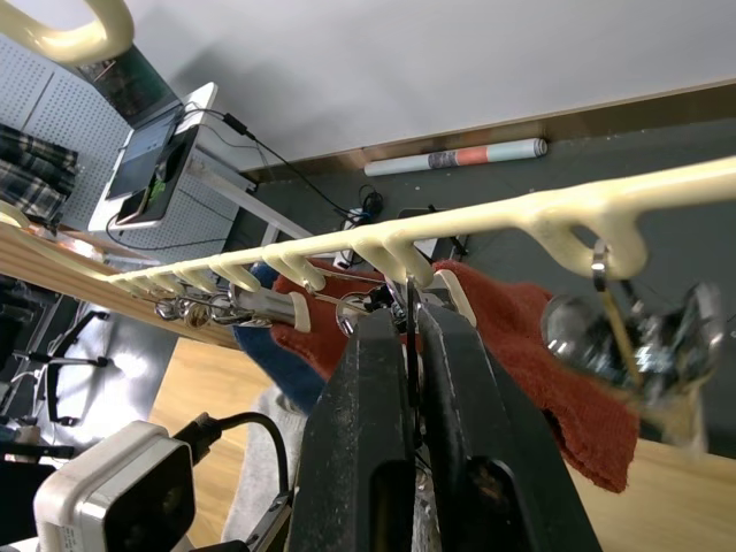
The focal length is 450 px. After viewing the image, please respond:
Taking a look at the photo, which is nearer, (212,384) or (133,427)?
(133,427)

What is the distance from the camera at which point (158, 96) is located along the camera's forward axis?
1.20m

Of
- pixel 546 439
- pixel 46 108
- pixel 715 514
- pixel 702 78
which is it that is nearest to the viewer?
pixel 546 439

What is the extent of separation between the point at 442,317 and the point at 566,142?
1204mm

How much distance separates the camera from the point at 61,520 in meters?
0.15

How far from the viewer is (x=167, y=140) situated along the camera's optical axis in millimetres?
1161

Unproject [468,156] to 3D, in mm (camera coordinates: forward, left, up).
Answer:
(1256, -283, 326)

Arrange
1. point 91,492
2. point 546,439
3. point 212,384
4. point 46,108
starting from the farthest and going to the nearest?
1. point 46,108
2. point 212,384
3. point 91,492
4. point 546,439

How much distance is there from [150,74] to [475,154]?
35.07 inches

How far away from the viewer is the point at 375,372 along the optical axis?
0.236ft

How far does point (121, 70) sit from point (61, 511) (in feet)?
4.25

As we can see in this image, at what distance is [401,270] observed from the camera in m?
0.10

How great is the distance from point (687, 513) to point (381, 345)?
10.18 inches

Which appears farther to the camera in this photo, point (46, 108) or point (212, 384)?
point (46, 108)

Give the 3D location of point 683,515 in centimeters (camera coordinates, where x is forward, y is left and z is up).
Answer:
(23.6, -16.9, -13.0)

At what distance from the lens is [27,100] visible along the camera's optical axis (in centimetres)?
141.6

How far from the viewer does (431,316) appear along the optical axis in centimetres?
8.7

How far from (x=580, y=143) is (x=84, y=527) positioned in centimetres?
121.6

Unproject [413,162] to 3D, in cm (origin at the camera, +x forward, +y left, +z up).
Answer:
(138.8, -14.1, 34.1)

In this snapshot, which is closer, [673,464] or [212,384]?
[673,464]

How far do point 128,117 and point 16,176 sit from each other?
40.8 centimetres

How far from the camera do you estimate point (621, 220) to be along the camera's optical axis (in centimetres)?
6.9

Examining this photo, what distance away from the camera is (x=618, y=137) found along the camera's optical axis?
1.06 meters
